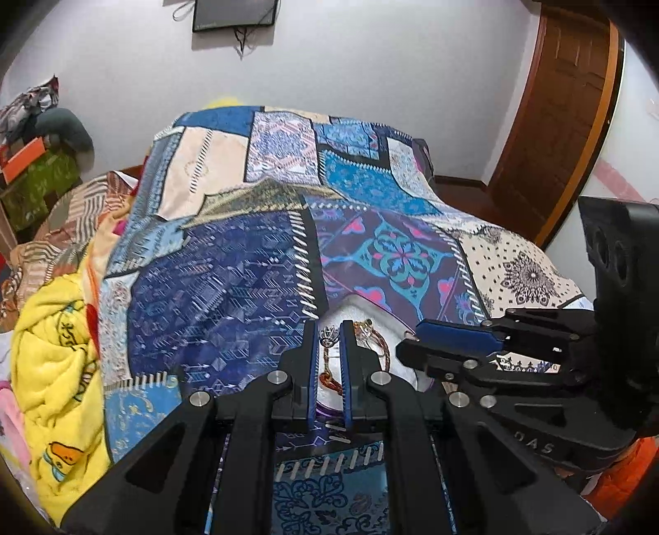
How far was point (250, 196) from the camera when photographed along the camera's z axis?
1.300ft

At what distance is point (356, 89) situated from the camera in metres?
1.20

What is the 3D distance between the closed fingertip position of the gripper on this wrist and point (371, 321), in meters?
0.08

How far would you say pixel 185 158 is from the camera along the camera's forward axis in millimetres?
436

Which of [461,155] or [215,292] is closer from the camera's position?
[215,292]

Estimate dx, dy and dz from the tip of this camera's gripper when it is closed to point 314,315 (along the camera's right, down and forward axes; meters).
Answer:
(-0.014, 0.010, 0.091)

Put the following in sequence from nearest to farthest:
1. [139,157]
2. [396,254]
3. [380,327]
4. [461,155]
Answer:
[380,327] < [396,254] < [139,157] < [461,155]

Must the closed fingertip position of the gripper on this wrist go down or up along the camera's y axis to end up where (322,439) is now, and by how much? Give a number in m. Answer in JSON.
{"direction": "down", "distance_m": 0.086}

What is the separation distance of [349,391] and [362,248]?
0.21 metres

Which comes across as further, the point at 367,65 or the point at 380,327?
the point at 367,65

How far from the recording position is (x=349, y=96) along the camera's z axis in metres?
1.22

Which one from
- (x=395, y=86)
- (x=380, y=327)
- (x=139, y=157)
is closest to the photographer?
(x=380, y=327)

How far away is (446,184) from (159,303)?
2.17m

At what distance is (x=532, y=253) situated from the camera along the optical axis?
0.33 m

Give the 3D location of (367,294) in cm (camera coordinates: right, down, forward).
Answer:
(3.7, 2.9, 24.9)

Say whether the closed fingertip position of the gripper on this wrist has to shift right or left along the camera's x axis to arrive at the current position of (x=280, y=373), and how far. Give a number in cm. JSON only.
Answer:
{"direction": "left", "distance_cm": 1.7}

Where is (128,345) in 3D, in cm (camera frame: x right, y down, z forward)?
(-20.2, 8.0, 18.4)

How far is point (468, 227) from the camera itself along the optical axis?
0.41m

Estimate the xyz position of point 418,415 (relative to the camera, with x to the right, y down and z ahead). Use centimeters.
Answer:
(2.5, 4.3, 6.0)

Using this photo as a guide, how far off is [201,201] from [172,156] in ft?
0.51

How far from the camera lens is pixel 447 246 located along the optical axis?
31.2 centimetres

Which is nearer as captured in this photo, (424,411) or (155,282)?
(424,411)

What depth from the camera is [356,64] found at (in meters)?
1.08

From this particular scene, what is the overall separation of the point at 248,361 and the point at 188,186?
38.9cm

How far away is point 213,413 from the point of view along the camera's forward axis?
6.1 cm

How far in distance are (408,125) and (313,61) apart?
2.495ft

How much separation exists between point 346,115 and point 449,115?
78.9cm
